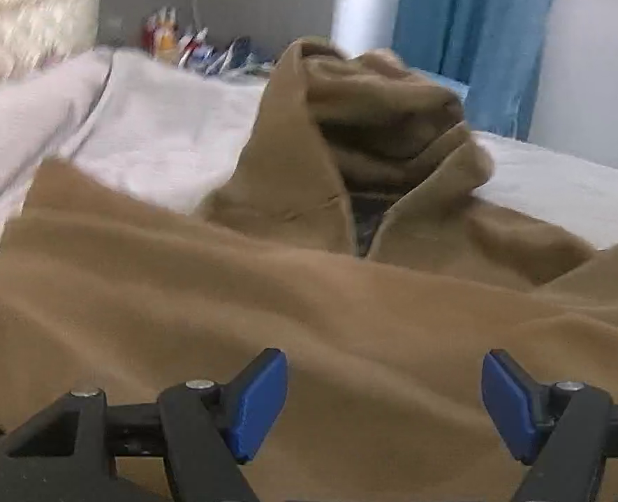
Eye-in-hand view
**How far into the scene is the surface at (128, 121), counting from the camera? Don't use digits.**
six hundred seventy millimetres

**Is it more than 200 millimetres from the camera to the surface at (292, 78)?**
yes

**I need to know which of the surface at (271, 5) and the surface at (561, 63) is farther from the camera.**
the surface at (561, 63)

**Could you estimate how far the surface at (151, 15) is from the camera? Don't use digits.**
one thousand three hundred four millimetres

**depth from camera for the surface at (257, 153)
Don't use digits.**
five hundred twenty-one millimetres

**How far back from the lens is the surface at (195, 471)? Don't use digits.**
seventy-four millimetres

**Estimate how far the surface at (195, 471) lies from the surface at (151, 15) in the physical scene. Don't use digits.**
one thousand four hundred sixty-eight millimetres

